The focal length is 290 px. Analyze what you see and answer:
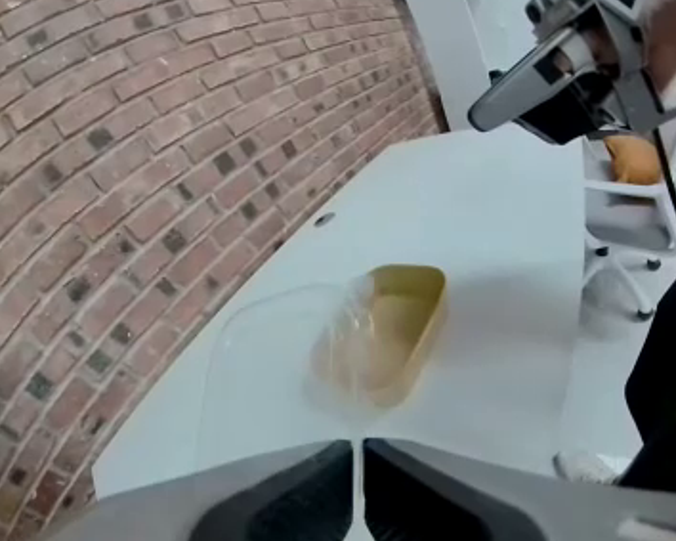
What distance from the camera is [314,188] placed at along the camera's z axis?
79.4 centimetres

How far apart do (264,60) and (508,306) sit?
0.773 metres

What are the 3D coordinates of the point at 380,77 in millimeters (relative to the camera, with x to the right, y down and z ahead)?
(153, -743, 1006)

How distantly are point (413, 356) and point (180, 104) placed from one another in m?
0.631

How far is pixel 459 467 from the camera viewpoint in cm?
7.1

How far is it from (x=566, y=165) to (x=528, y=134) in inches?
8.73

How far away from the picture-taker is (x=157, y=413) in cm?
42.1

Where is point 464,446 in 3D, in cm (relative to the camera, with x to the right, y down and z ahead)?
(10.5, 14.5, 20.0)

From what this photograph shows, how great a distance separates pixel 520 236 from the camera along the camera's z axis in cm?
36.3

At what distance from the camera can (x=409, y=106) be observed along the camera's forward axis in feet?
3.804

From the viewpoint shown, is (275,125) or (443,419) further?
(275,125)

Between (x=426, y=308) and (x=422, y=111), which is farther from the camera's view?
(x=422, y=111)

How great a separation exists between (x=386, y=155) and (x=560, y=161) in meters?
0.537

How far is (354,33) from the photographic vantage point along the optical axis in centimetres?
88.5

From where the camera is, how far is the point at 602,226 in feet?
2.204

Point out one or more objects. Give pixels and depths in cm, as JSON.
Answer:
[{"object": "tray", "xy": [392, 325], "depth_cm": 33.5}]

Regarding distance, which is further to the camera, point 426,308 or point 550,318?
point 426,308

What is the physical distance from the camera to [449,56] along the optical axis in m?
1.091
